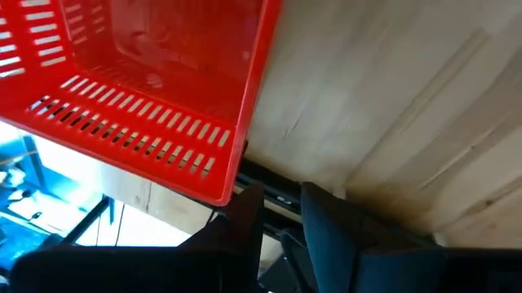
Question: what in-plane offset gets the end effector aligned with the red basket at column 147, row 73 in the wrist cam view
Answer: 11.2 centimeters to the left / 3.9 centimeters up

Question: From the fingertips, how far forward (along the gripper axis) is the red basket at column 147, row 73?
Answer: 14.1 centimeters

